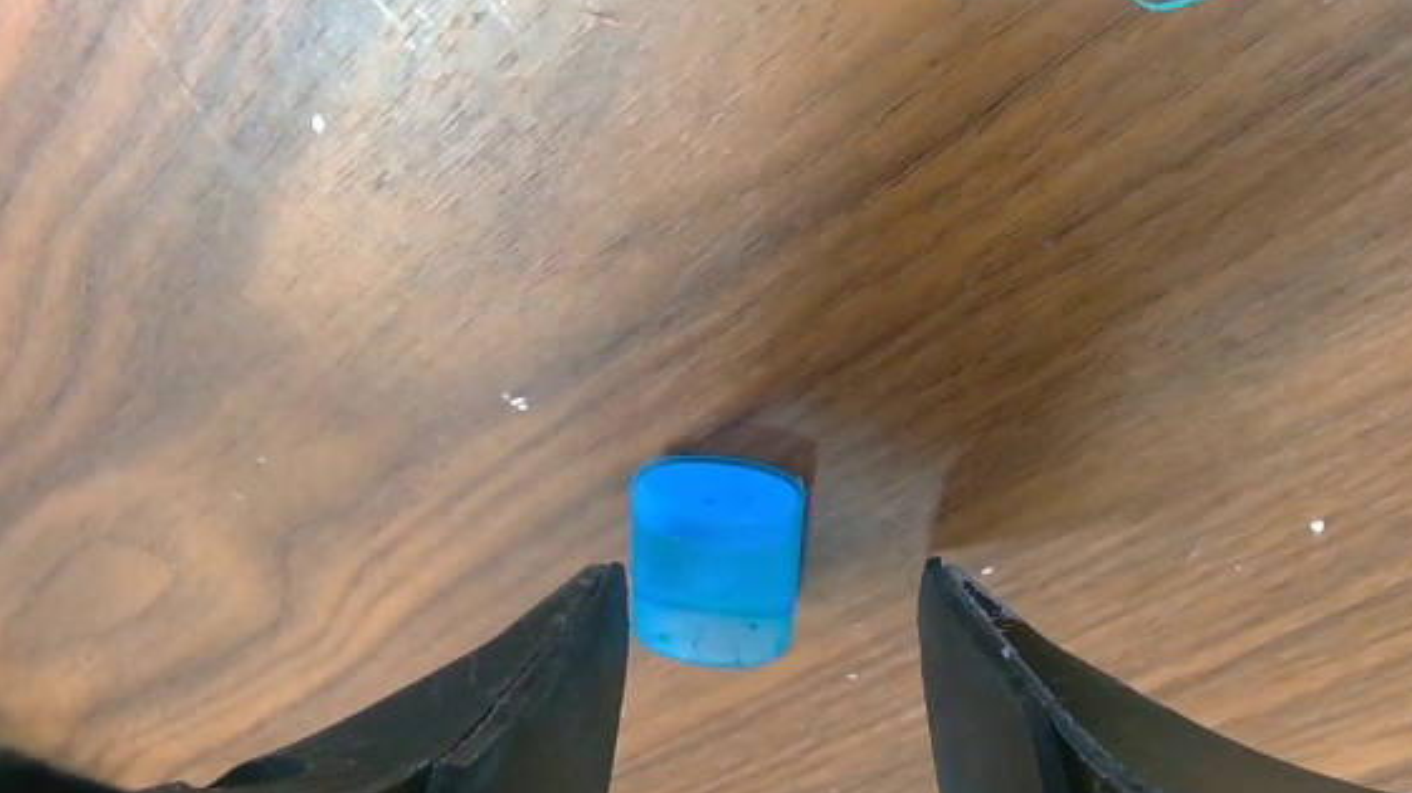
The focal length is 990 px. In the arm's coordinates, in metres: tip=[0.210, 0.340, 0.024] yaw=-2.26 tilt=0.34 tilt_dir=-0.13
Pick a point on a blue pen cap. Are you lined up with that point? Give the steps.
Blue pen cap: at (718, 524)
Where the gripper would land: (772, 584)
Error right in the picture ≈ -0.008 m
Error up in the picture ≈ 0.010 m
Picture right, in the arm's axes = (cos(yaw), sin(yaw)) = (cos(-2.26), sin(-2.26)) = (-0.636, -0.772)
Picture up, in the arm's axes = (-sin(yaw), cos(yaw)) = (0.772, -0.636)
Move = error right · picture right + error up · picture up = -0.008 · (-0.636, -0.772) + 0.010 · (0.772, -0.636) = (0.013, 0.000) m
Goal = tip + move = (0.210, 0.340) + (0.013, 0.000) = (0.223, 0.340) m
Distance to move = √(0.013² + 0.000²) = 0.013 m
Lined up (within 0.02 m)? 0.013 < 0.02, so yes
